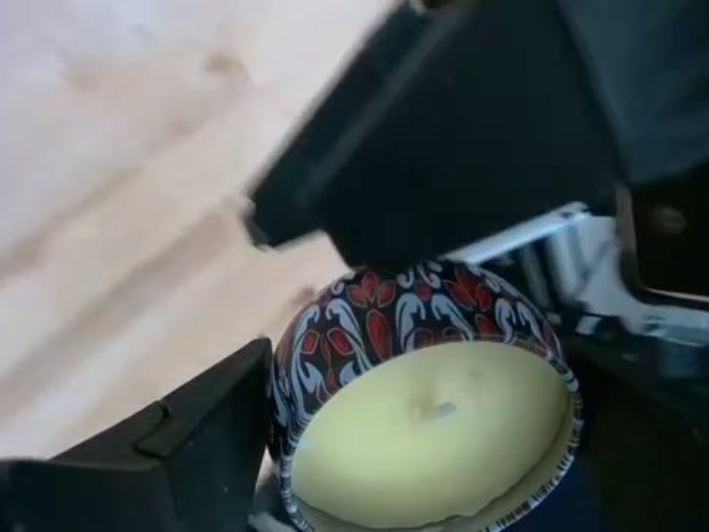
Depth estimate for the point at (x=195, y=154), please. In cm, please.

~30.6 cm

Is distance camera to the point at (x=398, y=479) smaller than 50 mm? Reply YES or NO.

NO

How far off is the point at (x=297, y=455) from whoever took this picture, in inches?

~3.3 in

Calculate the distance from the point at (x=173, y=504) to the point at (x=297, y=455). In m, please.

~0.027 m

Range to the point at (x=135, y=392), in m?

~0.293 m

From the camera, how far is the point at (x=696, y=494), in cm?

~6.2 cm

